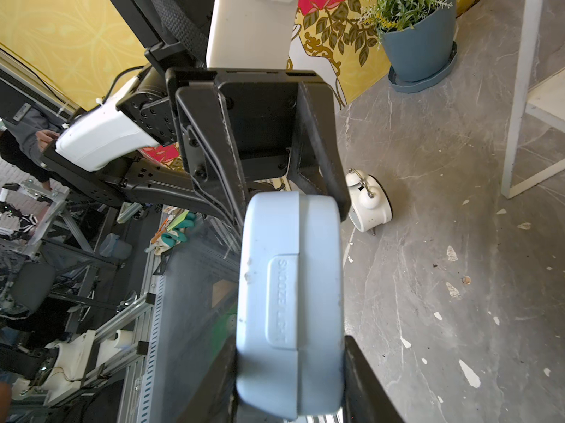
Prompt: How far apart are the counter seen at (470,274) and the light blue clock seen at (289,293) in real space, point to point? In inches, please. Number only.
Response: 13.5

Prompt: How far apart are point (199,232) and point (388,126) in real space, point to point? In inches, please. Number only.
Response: 22.6

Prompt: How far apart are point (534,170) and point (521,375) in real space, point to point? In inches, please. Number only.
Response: 9.9

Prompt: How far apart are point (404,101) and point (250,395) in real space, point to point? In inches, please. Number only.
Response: 23.1

